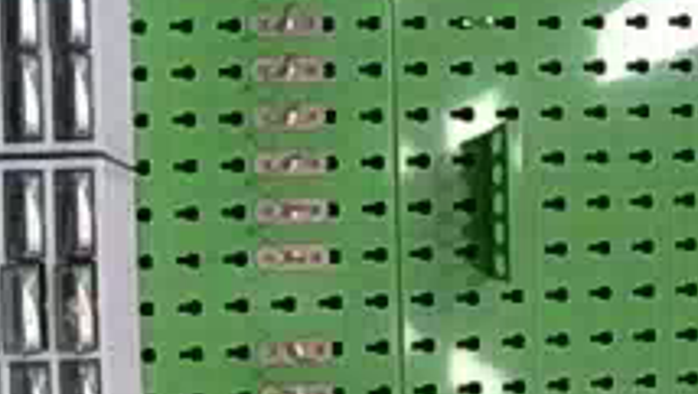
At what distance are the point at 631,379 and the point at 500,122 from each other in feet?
1.045

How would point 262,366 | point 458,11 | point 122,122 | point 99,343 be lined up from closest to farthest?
point 99,343 < point 122,122 < point 262,366 < point 458,11

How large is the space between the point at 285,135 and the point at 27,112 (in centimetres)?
26.9

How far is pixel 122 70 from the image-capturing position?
2.246 ft

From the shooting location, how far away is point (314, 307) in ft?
2.453

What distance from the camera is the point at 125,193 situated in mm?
682

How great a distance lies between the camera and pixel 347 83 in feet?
2.515

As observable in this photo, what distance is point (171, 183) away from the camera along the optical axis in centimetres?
73.8

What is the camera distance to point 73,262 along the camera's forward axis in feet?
1.864

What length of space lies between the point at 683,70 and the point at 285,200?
467mm

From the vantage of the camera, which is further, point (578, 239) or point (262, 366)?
point (578, 239)

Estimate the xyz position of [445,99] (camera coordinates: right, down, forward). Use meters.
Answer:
(0.102, -0.104, 0.778)

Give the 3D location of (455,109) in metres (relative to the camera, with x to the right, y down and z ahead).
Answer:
(0.112, -0.094, 0.778)

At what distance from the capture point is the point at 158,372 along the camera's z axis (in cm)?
72.3

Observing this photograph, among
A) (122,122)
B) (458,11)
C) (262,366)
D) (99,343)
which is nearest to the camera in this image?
(99,343)

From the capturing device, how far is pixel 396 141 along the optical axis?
0.769 meters

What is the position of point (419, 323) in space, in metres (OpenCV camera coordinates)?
(0.074, 0.138, 0.761)

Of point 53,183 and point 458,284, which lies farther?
point 458,284

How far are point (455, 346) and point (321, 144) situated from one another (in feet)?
0.857

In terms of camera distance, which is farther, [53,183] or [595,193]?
[595,193]

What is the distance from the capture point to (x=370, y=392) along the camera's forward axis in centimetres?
75.1

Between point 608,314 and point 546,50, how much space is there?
297 mm

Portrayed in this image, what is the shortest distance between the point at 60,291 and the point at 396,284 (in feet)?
1.145
